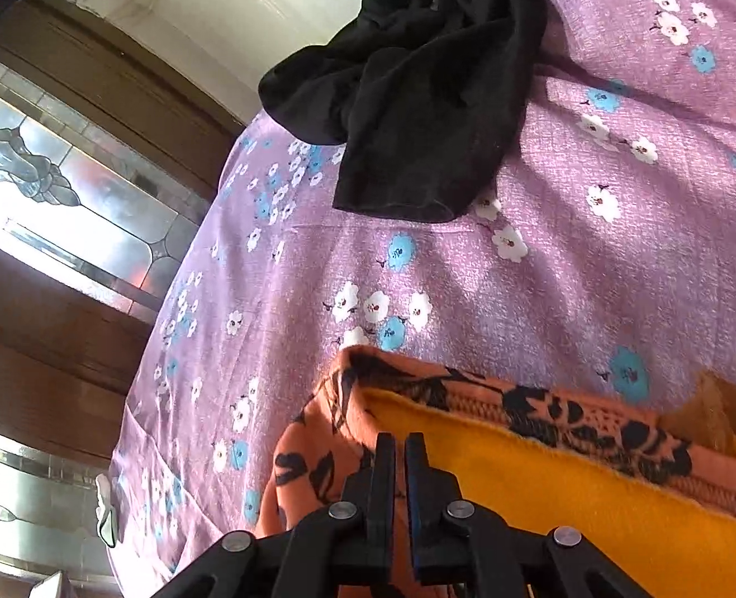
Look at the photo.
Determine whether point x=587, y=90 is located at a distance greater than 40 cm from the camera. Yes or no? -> No
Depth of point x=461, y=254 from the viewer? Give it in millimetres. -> 180
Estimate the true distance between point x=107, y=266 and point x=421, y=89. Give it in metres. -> 0.794
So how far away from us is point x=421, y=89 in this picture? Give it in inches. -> 8.0
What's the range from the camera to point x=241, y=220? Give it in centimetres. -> 37.7
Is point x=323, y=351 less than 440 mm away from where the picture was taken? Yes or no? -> Yes
